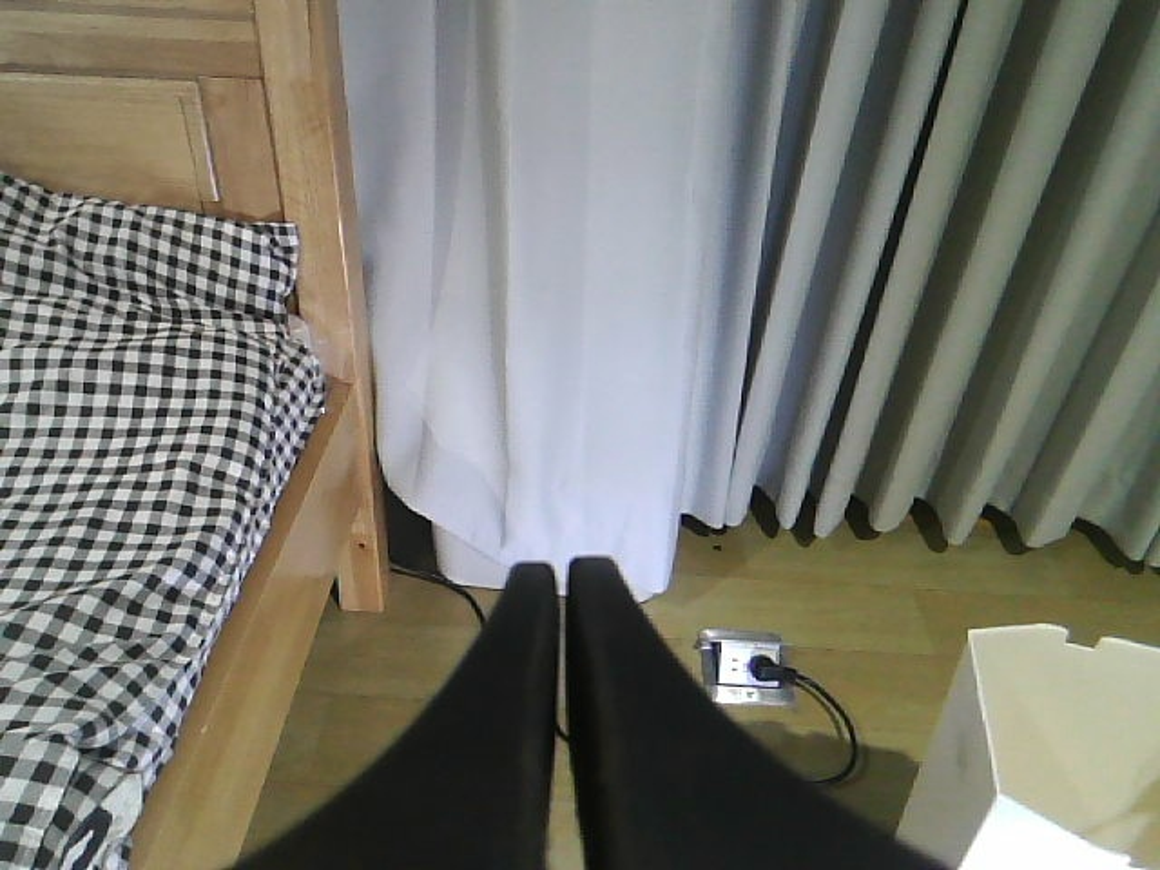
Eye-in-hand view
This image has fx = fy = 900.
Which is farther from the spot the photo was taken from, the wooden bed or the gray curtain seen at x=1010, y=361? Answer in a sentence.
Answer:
Of the wooden bed and the gray curtain seen at x=1010, y=361, the camera is farther from the gray curtain.
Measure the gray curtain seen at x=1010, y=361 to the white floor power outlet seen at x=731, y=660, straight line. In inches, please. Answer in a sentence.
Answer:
The white floor power outlet seen at x=731, y=660 lies at a distance from the gray curtain seen at x=1010, y=361 of about 22.8 in.
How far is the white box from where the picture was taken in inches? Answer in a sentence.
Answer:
The range from the camera to the white box is 30.8 in.
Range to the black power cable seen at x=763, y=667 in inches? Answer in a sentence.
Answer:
The camera is separated from the black power cable seen at x=763, y=667 by 48.8 in.
